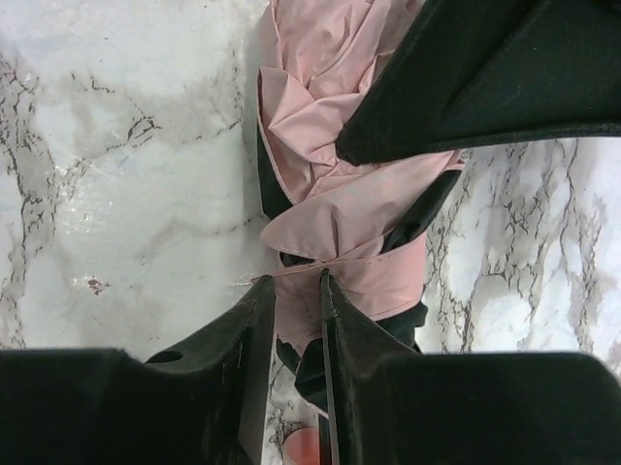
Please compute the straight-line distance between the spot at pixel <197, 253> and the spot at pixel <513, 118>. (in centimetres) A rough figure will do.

13 cm

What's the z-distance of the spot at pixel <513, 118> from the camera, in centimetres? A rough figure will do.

11 cm

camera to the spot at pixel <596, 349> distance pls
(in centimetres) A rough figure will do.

27 cm

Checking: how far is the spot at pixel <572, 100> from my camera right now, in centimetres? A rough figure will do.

10 cm

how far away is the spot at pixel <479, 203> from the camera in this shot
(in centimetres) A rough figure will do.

20 cm

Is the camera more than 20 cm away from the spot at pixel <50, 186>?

no

